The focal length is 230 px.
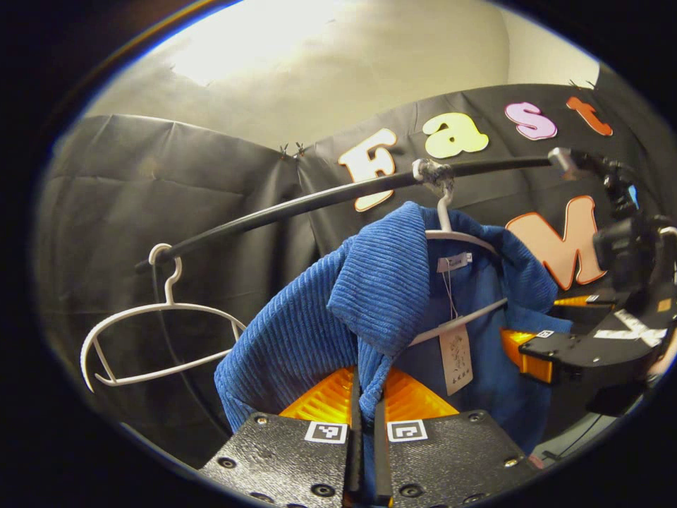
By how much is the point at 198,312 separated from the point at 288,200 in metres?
0.622

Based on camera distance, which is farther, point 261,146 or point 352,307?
point 261,146

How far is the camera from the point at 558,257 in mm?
370

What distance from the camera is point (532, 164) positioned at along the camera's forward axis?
0.178 metres

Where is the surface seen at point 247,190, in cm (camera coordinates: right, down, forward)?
(-34.1, -26.2, 76.1)

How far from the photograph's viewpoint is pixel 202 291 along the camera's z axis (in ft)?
1.721

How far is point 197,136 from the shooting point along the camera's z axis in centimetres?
59.3

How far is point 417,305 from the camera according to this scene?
0.098 metres

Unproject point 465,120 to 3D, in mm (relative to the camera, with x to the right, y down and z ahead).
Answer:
(432, -550, 574)

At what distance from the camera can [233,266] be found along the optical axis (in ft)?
2.078

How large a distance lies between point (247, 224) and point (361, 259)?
0.516 ft

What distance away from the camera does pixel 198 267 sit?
53.4 cm

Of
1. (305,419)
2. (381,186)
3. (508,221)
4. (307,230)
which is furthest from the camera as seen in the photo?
(307,230)

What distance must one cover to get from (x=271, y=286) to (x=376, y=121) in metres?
0.864

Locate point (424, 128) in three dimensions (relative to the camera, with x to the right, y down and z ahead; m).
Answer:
(0.303, -0.536, 0.671)

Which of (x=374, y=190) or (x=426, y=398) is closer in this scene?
(x=426, y=398)

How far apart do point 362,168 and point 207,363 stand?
890mm

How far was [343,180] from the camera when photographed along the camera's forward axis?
2.852ft

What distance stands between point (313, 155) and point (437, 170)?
3.166ft

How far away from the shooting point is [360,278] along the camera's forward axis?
0.106 metres

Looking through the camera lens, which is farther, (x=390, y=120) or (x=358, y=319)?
(x=390, y=120)

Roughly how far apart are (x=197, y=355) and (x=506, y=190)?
986 mm

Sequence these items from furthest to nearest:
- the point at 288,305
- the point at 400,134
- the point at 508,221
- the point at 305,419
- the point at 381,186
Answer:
the point at 400,134, the point at 508,221, the point at 381,186, the point at 288,305, the point at 305,419
